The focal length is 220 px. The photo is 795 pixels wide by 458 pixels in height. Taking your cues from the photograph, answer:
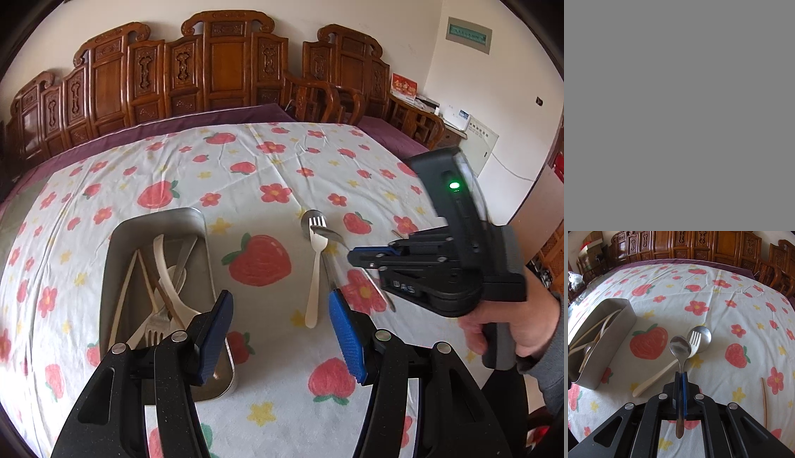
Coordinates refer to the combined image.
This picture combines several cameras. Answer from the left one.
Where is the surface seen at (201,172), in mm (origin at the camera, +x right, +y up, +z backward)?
(-156, 130, -386)

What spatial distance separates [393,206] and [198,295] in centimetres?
37.3

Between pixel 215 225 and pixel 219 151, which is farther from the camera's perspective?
pixel 219 151

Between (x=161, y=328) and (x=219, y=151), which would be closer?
(x=161, y=328)

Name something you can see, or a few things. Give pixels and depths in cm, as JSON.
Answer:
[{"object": "fork", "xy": [314, 278], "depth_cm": 25.9}, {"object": "spoon", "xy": [327, 234], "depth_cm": 30.5}, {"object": "metal utensil box", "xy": [117, 268], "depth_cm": 19.5}, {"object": "strawberry-print cloth", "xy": [261, 169], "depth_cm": 40.8}]

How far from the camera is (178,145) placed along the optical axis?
0.461m

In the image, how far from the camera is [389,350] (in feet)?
0.220

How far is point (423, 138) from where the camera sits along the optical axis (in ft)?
3.455

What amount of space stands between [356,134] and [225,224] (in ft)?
1.877

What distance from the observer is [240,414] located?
15.0cm

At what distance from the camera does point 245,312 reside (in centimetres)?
22.4

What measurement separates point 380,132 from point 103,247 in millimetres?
1232

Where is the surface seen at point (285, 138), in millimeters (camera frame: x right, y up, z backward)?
(11, 267, -527)

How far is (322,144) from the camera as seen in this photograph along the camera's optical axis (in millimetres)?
528

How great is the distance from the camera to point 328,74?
1.057 metres

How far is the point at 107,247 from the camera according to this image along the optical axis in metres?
0.249

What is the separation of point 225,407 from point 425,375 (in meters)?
0.178

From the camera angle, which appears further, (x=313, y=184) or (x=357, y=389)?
(x=313, y=184)
